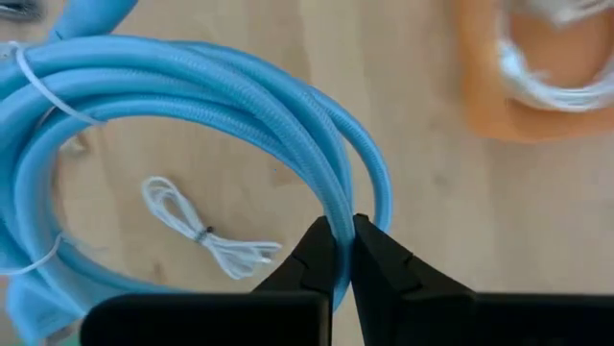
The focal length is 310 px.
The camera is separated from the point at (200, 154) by 0.28 metres.
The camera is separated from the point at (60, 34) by 0.08 metres.
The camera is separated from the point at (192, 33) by 0.27 metres.
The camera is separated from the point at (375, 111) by 0.28 metres.
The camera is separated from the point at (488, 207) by 0.28 metres.
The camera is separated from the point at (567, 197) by 0.28 metres.
